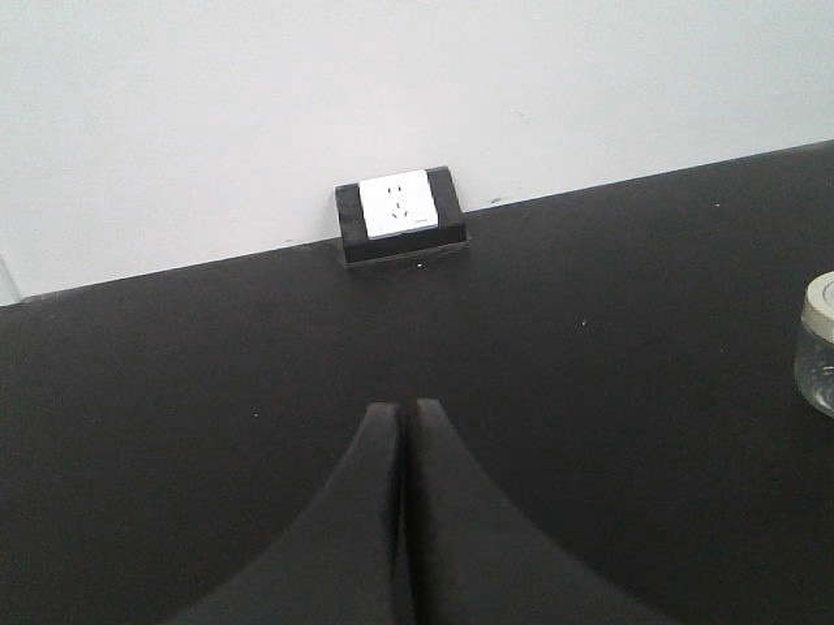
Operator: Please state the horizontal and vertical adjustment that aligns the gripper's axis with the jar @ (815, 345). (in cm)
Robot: Right: 26.2 centimeters, down: 11.3 centimeters
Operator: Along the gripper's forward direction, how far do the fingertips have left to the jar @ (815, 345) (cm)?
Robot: Around 25.4 centimeters
